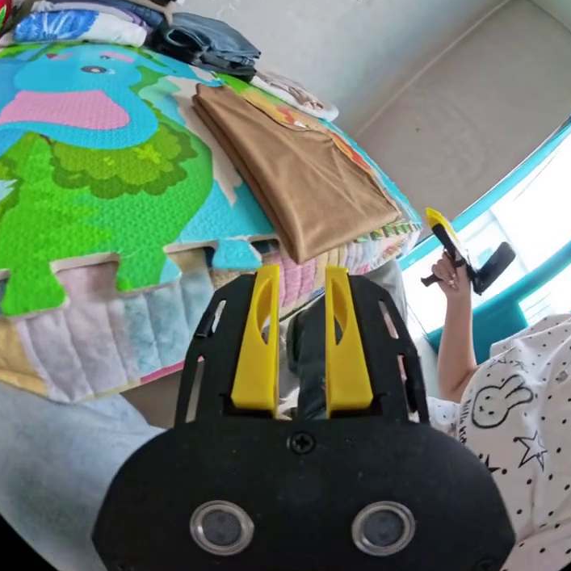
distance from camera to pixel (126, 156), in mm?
180 millimeters from the camera.

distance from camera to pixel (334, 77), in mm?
1115 millimeters from the camera.

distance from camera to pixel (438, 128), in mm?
1365 millimeters from the camera.

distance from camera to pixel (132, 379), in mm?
174 millimeters from the camera.

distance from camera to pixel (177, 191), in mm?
204 millimeters from the camera.

